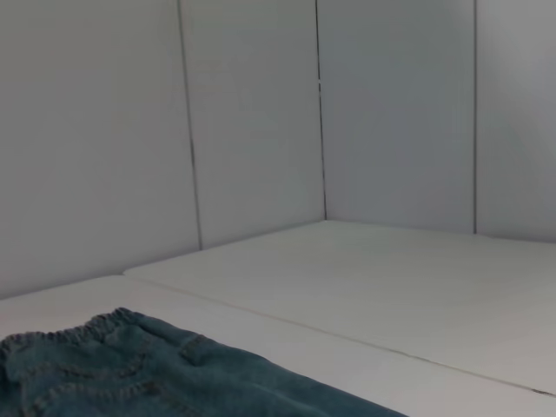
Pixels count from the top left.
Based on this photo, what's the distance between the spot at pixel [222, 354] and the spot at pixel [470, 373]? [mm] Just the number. 221
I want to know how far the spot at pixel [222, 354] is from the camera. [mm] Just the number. 473
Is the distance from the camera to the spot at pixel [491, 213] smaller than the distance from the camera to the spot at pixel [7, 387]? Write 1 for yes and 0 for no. 0
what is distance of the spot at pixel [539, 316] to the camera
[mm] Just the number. 602
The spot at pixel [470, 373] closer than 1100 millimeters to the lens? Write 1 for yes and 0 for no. 1
